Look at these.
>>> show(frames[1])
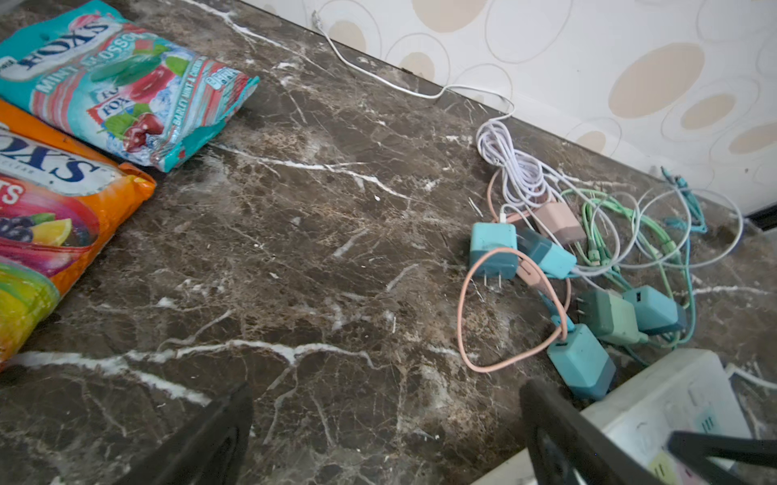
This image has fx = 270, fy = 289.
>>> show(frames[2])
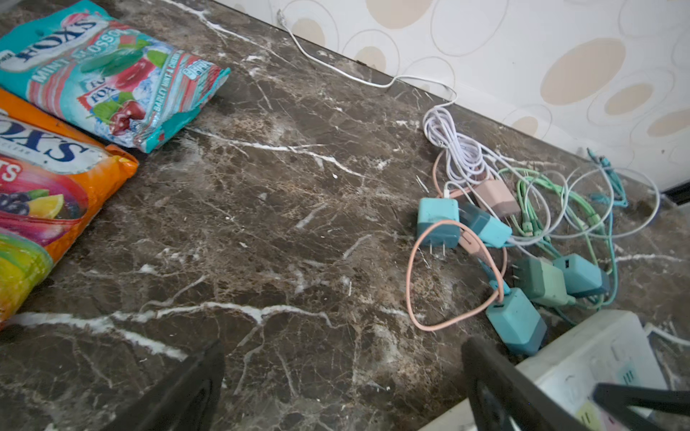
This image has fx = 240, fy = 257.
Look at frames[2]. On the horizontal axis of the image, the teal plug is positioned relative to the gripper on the right.
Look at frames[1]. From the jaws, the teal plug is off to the right as seen in the photo.
